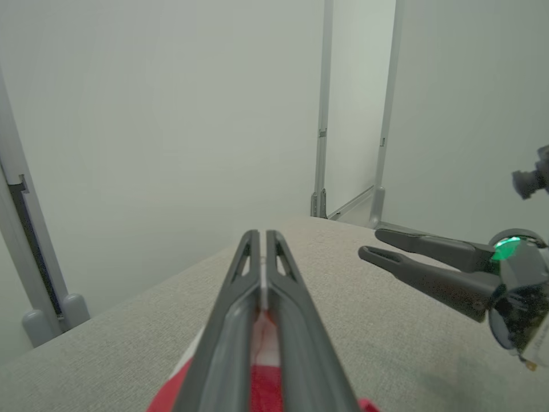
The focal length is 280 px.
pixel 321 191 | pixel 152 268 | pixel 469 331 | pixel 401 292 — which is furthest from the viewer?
pixel 321 191

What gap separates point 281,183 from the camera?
110.9 centimetres

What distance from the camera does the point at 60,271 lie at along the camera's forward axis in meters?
0.560

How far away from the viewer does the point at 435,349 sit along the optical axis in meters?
0.311

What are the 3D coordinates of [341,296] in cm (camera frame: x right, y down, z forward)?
(9.8, 13.2, 40.2)

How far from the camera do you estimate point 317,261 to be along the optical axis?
0.509 m

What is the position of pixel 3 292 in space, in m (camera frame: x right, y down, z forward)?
(-0.508, 0.160, 0.489)

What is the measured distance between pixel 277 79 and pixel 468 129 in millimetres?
616

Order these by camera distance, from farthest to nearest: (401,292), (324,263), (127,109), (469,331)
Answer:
(127,109)
(324,263)
(401,292)
(469,331)

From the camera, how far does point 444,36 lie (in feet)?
2.700

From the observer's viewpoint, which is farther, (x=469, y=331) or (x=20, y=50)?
(x=20, y=50)

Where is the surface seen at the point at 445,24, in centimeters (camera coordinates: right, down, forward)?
(49.7, -52.6, 81.4)

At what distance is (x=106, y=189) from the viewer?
0.607 m

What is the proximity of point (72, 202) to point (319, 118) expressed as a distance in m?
0.943

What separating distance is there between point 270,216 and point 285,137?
0.307 metres

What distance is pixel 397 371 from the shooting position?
27.9 cm

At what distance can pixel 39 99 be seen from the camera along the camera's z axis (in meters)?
0.484

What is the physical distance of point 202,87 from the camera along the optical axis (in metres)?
0.753

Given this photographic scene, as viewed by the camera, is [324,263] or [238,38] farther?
[238,38]

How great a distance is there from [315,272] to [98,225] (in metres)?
0.484

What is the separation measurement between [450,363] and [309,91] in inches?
39.57

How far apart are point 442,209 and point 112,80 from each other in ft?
3.289

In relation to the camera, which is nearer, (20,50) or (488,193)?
(20,50)
